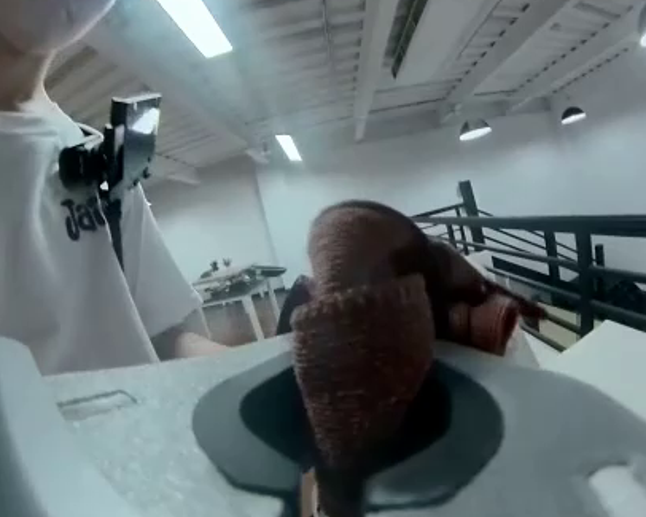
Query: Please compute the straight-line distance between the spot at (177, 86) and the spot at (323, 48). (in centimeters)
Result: About 147.3 centimeters
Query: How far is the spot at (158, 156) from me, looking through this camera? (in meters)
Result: About 3.605 meters
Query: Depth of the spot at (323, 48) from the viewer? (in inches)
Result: About 74.1 inches
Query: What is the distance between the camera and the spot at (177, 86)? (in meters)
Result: About 1.601 meters
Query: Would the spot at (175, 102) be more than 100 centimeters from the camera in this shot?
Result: Yep
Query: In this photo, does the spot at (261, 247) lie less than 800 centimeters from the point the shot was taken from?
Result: Yep
